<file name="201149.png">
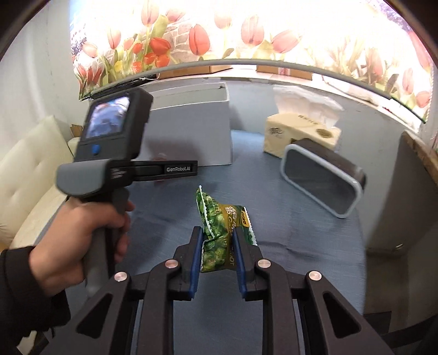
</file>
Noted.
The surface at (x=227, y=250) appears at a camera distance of 11.3 cm.
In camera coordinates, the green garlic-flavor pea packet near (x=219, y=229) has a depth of 11.8 cm.
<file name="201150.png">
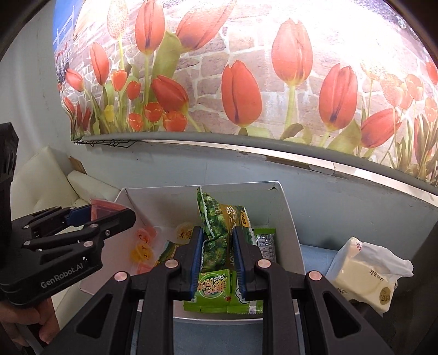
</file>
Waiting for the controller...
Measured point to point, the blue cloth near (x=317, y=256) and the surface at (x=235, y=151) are 27.4 cm apart.
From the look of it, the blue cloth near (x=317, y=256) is 27.0 cm from the camera.
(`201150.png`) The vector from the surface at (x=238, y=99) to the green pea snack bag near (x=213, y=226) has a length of 19.3 cm.
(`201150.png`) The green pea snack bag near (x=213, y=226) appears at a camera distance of 12.3 cm.
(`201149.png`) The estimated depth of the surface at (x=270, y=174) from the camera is 28.0 cm.
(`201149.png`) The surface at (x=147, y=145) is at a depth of 27.3 cm.
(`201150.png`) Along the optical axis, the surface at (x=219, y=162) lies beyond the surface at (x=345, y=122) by 19.8 cm.
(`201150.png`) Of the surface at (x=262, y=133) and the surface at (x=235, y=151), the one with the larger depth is the surface at (x=235, y=151).
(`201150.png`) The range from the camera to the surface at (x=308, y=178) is 29.6 cm.
